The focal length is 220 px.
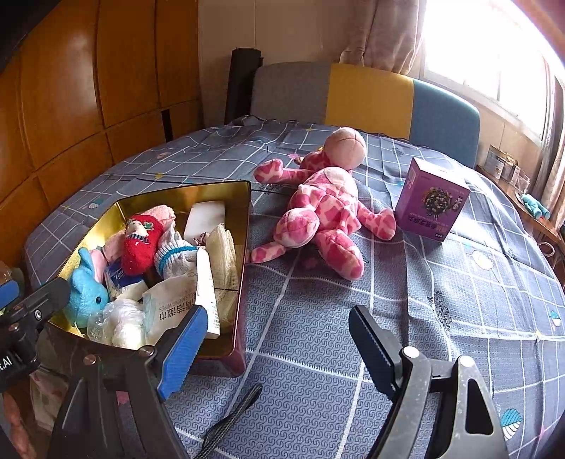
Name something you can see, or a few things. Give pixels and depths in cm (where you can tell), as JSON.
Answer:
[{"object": "pink spotted plush toy", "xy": [325, 208], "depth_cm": 25.1}, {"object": "white wipes pack", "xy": [177, 307], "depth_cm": 17.6}, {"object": "gold tin box", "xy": [244, 226]}, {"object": "purple carton", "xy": [431, 200], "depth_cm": 27.6}, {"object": "blue plush", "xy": [85, 286]}, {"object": "red sock", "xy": [141, 244], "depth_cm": 22.7}]

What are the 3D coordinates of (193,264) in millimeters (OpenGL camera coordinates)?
(-87, -18, -213)

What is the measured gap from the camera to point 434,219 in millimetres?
294

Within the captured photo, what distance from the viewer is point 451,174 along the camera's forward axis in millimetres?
260

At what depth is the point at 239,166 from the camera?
19.85 inches

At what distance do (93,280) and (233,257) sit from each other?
182mm

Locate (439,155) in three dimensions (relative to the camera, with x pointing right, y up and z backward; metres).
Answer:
(0.589, 0.331, -0.577)

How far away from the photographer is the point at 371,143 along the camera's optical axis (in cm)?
64.6

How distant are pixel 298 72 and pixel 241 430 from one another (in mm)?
1157

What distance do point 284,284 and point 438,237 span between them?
296mm

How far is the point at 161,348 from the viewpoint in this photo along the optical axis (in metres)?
0.070

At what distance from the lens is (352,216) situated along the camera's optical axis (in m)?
0.252

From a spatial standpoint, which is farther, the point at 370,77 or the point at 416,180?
the point at 370,77

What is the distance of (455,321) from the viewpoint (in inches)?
7.94

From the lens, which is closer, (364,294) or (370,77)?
(364,294)

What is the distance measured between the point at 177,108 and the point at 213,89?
30.2cm

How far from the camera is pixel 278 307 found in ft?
0.744

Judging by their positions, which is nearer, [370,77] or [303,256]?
[303,256]
